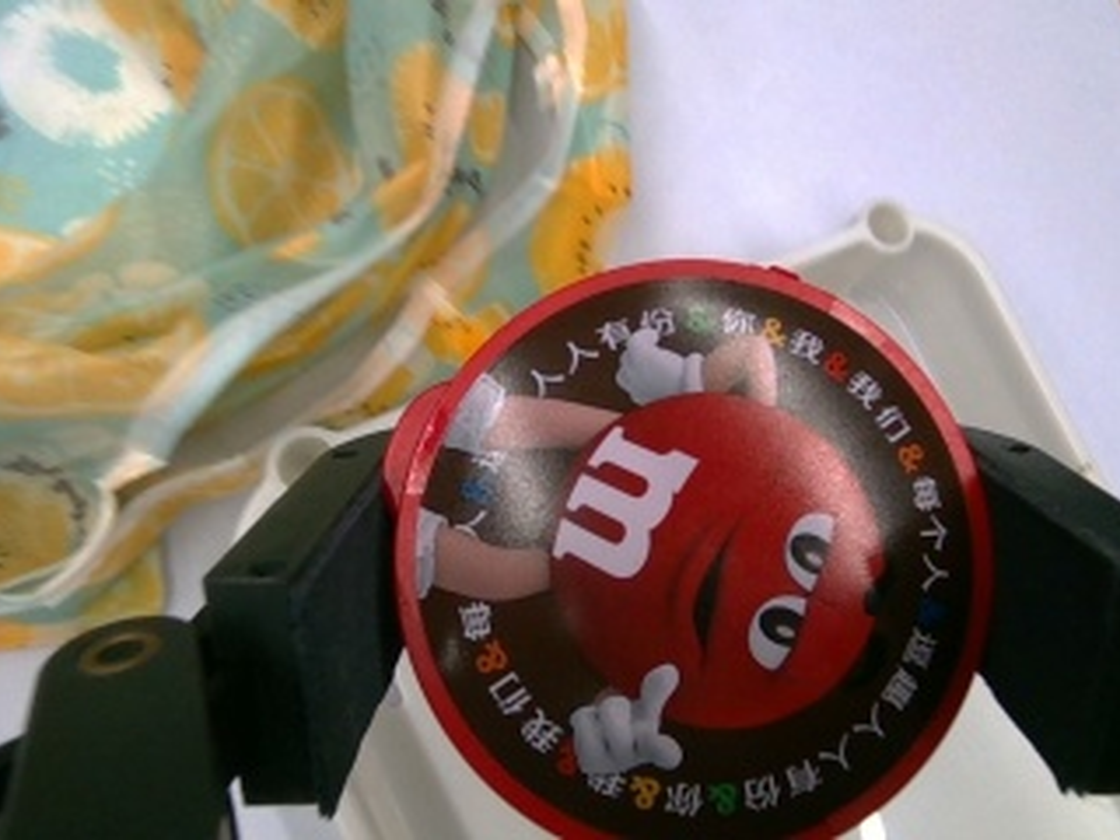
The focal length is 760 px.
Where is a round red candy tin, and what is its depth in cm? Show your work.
Pixel: (694, 533)
Edge pixels: (397, 547), (988, 547)
Span in pixels = 988 - 397 = 591 px
Real span ≈ 5.7 cm
Distance = focal length * real span / span in pixels = 760 * 5.7 / 591 = 7.3 cm
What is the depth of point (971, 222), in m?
0.266
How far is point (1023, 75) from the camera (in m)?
0.287
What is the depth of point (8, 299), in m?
0.164
